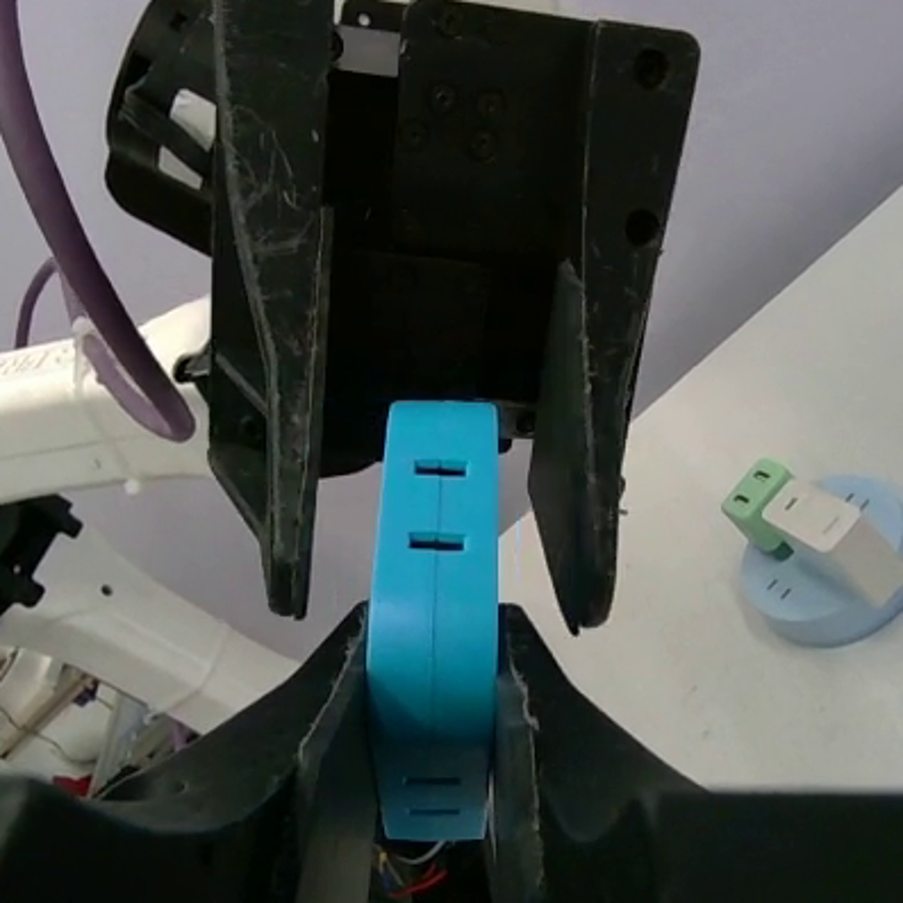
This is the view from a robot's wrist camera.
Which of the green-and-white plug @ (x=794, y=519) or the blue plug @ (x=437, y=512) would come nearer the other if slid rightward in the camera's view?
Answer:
the blue plug
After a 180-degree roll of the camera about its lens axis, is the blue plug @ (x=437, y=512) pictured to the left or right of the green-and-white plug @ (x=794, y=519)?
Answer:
right
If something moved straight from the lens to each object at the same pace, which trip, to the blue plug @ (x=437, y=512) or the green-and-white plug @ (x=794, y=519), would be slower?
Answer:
the green-and-white plug
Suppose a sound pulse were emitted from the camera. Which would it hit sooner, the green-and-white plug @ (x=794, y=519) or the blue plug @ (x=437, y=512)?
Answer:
the blue plug
